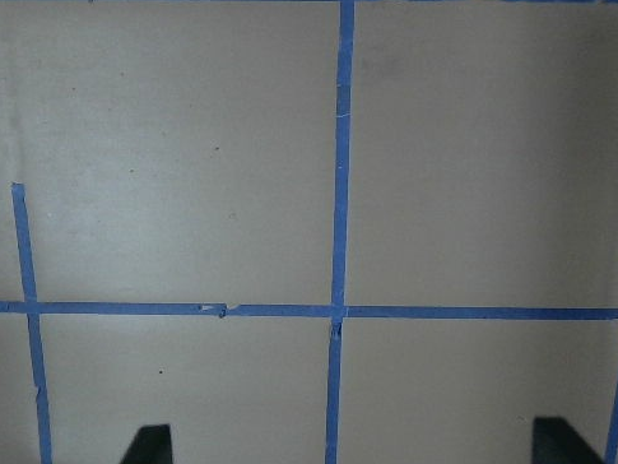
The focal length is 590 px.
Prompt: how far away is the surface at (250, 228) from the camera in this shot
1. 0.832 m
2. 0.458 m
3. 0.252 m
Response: 2

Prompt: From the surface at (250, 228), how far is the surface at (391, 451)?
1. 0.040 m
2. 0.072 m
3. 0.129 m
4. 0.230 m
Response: 4

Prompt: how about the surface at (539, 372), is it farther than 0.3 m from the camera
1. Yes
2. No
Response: 1

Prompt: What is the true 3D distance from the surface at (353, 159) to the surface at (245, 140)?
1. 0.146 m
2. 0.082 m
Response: 2

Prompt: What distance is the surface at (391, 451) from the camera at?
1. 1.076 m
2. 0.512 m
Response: 2

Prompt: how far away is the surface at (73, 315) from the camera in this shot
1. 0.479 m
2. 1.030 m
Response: 1

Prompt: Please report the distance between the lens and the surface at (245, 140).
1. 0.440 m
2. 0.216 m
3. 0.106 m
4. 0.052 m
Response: 1

